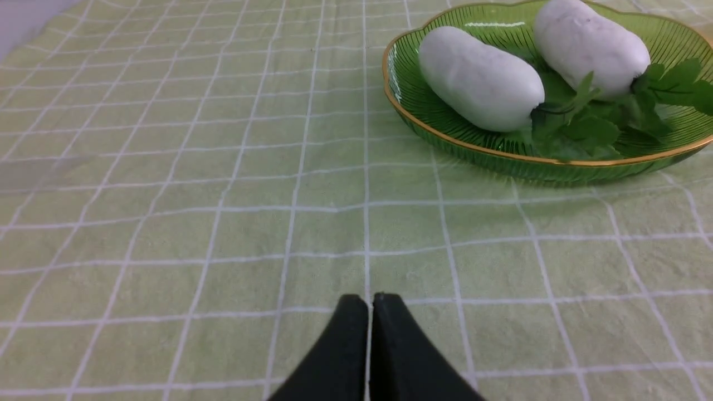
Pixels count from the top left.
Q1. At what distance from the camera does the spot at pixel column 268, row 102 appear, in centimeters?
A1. 43.8

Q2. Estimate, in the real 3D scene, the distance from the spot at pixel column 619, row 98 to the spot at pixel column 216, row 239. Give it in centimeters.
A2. 29.7

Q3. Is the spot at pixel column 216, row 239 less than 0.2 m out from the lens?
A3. Nope.

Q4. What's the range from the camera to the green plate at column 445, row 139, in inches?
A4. 12.5

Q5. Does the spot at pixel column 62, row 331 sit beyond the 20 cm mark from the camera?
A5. Yep.

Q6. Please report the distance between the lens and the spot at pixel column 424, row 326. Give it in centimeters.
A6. 25.4

